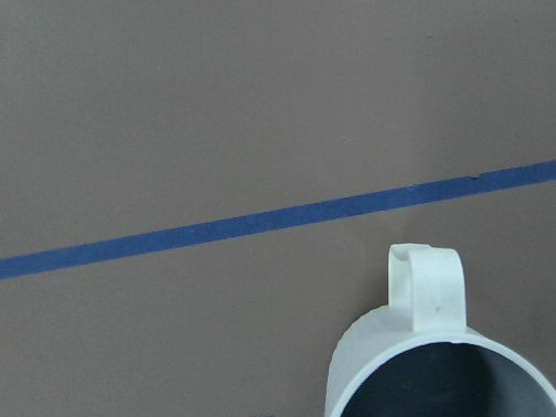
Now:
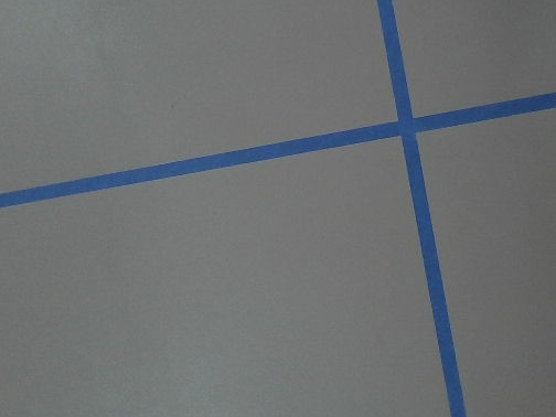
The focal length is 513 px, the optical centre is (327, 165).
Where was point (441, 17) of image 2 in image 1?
[12, 131]
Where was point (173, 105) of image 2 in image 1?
out of view
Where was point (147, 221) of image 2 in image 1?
out of view
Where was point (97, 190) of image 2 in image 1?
out of view
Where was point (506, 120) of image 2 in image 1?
[88, 267]
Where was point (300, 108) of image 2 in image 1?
out of view
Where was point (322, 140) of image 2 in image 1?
out of view
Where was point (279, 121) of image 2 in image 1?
out of view
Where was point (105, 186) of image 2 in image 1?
out of view
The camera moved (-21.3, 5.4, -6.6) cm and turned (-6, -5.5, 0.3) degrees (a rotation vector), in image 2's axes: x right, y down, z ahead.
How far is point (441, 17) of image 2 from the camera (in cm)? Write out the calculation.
In image 1: (12, 131)
Lens distortion: small
Corrected for the turn = (12, 131) rotated by (6, 5.5, -0.3) degrees = (73, 81)
Parallax in x = 73 - 441 = -368 px
Pixels from centre = 73 - 327 = -254 px
Depth = (focal length * move right - pixels from centre * move ahead) / parallax = (513 * (-21.3) - (-254) * (-6.6)) / (-368) = (-10926.9 - 1676.4) / (-368) = -12603.3 / (-368) = 34.2 cm
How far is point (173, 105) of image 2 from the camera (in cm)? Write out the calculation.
In image 1: out of view, so can't triangulate
Estimated depth: about 36.1 cm
